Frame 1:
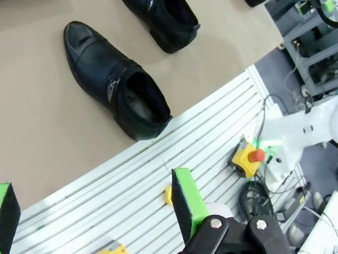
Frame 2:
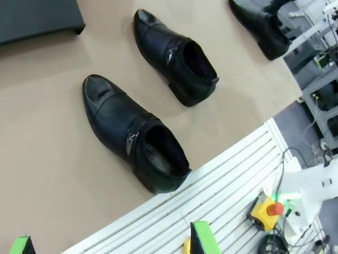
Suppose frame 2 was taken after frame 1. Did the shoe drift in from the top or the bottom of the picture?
the top

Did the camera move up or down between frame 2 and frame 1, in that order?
down

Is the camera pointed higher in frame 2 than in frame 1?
yes

